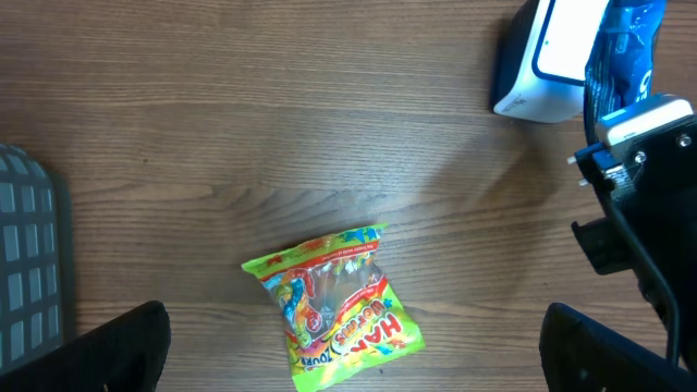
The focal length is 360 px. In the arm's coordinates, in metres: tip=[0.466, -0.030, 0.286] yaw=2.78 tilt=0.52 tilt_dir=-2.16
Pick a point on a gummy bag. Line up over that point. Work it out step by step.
Gummy bag: at (352, 331)
Where the gripper would land: (316, 244)
Offset right in the image: about 0.038 m
Offset up in the image: about -0.088 m
Image right, in the arm's axes = (cos(yaw), sin(yaw)) = (cos(2.78), sin(2.78)) = (-0.935, 0.354)
Image up, in the arm's axes = (-sin(yaw), cos(yaw)) = (-0.354, -0.935)
Move = offset right * image right + offset up * image up = 0.038 * (-0.935, 0.354) + (-0.088) * (-0.354, -0.935) = (-0.004, 0.096) m
Target = tip + move = (0.466, -0.030) + (-0.004, 0.096) = (0.462, 0.066) m
Length of the move = sqrt((-0.004)^2 + 0.096^2) = 0.096 m
Already lined up (within 0.02 m)? 0.096 >= 0.02, so no
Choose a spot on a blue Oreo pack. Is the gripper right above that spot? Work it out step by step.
Blue Oreo pack: at (621, 61)
Where the gripper would land: (316, 244)
Offset right in the image: about 0.216 m
Offset up in the image: about 0.142 m
Image right, in the arm's axes = (cos(yaw), sin(yaw)) = (cos(2.78), sin(2.78)) = (-0.935, 0.354)
Image up, in the arm's axes = (-sin(yaw), cos(yaw)) = (-0.354, -0.935)
Move = offset right * image right + offset up * image up = 0.216 * (-0.935, 0.354) + 0.142 * (-0.354, -0.935) = (-0.252, -0.056) m
Target = tip + move = (0.466, -0.030) + (-0.252, -0.056) = (0.214, -0.086) m
Length of the move = sqrt((-0.252)^2 + (-0.056)^2) = 0.258 m
Lined up (within 0.02 m)? 0.258 >= 0.02, so no
